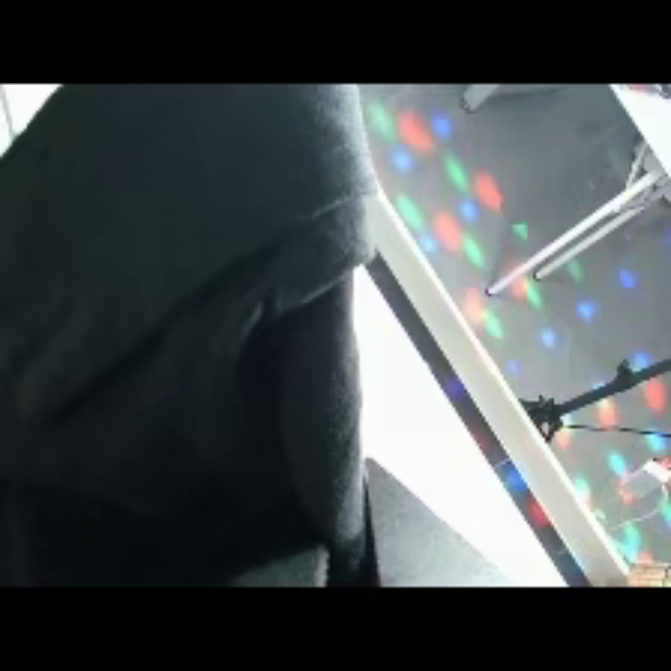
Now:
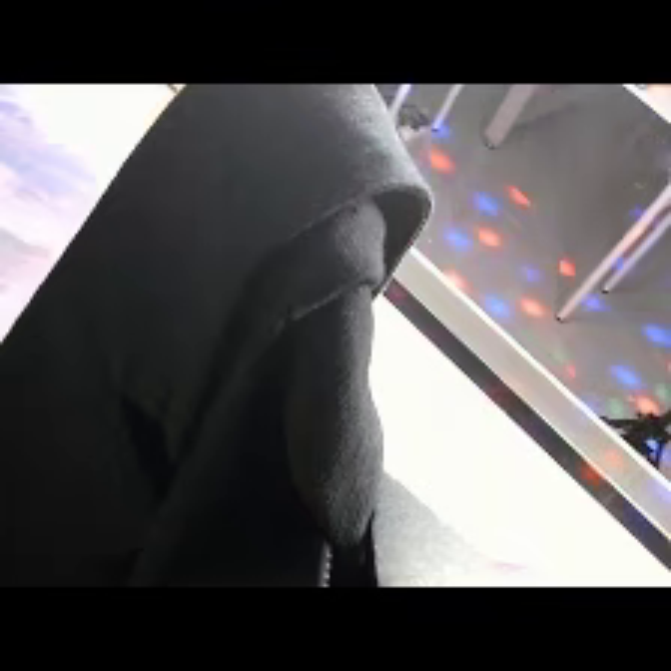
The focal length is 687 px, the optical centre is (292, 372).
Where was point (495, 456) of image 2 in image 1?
[414, 410]
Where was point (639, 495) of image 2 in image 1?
[530, 470]
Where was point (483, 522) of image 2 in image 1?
[390, 468]
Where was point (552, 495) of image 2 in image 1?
[456, 456]
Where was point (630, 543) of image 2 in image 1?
[513, 511]
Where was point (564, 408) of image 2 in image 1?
[484, 379]
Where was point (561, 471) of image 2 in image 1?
[469, 436]
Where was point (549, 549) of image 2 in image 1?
[443, 503]
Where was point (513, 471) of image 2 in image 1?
[427, 427]
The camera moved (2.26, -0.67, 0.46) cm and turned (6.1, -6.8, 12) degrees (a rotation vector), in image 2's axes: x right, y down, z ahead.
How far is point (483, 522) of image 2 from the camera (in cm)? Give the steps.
Same point in image 1: (390, 468)
Lens distortion: small
With the camera's turn undone = (390, 468) rotated by (-6.1, 6.8, -12) degrees = (504, 515)
Parallax in x = 504 - 483 = 21 px
Pixels from centre = 504 - 292 = 212 px
Depth = (focal length * move right - pixels from centre * move ahead) / parallax = (687 * 2.26 - 212 * 0.46) / 21 = (1552.62 - 97.52) / 21 = 1455.1 / 21 = 69.3 cm
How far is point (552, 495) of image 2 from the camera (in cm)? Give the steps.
Same point in image 1: (456, 456)
Lens distortion: small
With the camera's turn undone = (456, 456) rotated by (-6.1, 6.8, -12) degrees = (571, 489)
Parallax in x = 571 - 552 = 19 px
Pixels from centre = 571 - 292 = 279 px
Depth = (focal length * move right - pixels from centre * move ahead) / parallax = (687 * 2.26 - 279 * 0.46) / 19 = (1552.62 - 128.34) / 19 = 1424.28 / 19 = 75.0 cm
